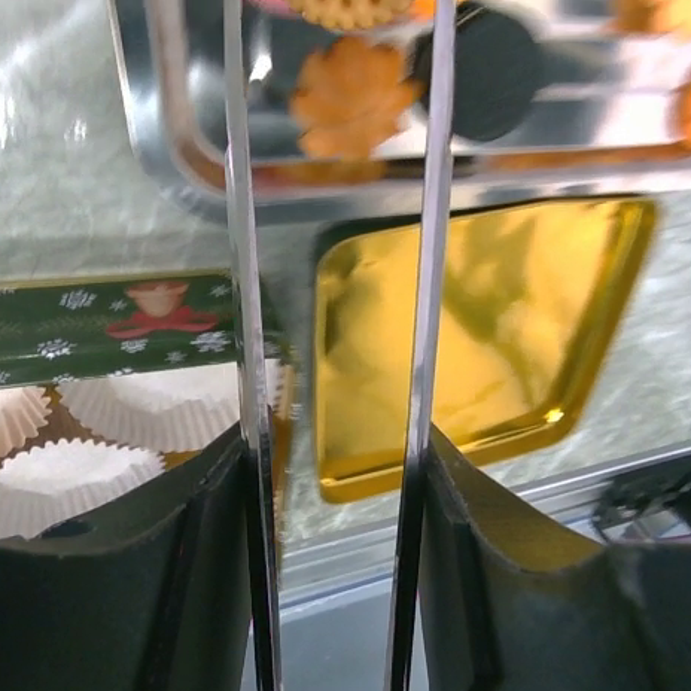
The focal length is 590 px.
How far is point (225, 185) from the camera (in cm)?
20.2
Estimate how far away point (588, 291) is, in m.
0.318
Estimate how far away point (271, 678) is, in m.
0.119
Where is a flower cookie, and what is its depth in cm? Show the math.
Position in the image: (350, 100)
Edge pixels: (342, 162), (366, 41)
Span in the image = √((366 − 342)² + (162 − 41)²) = 123 px
Physical span ≈ 4.2 cm
Depth = focal length × physical span ÷ span in the image = 590 × 4.2 ÷ 123 = 20.1 cm
